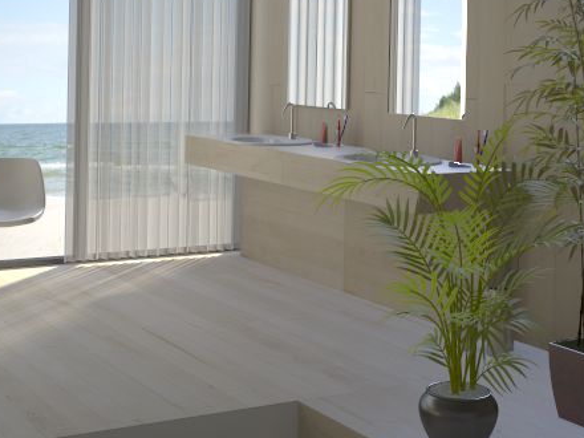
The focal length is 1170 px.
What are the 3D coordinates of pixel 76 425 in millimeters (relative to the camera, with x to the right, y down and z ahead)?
(-740, 700, 4174)

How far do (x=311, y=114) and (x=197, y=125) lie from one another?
807 millimetres

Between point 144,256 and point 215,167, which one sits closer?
point 215,167

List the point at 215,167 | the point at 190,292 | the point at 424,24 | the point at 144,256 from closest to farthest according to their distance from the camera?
the point at 424,24 < the point at 190,292 < the point at 215,167 < the point at 144,256

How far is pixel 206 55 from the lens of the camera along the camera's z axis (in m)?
7.29

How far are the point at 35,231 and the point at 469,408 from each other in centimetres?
1402

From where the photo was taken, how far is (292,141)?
6.76m

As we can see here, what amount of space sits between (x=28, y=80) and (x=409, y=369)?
42.2 feet

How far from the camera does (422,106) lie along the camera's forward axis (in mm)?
5975

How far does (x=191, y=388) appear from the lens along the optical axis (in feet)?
15.2

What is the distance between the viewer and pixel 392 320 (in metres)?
5.83

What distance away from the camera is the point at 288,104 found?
6.80 metres

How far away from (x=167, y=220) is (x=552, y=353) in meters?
3.45

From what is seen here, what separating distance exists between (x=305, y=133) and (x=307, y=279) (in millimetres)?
866

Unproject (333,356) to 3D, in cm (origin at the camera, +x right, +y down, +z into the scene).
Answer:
(18, 58, 514)

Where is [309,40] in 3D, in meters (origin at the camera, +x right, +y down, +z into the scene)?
(0.10, -1.05, 6.85)

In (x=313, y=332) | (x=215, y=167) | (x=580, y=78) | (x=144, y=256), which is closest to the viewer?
(x=580, y=78)

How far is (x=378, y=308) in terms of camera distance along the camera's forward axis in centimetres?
608

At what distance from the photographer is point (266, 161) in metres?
6.33

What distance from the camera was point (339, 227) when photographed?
255 inches

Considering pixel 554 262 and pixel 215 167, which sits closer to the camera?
pixel 554 262

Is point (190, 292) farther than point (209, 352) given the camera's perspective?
Yes

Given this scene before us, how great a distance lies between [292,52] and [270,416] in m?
3.10
